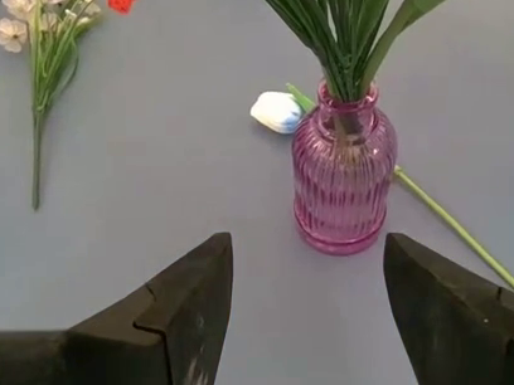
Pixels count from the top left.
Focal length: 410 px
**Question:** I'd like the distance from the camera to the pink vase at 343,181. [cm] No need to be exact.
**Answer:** ~22 cm

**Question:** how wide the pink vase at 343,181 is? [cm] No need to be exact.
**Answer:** ~6 cm

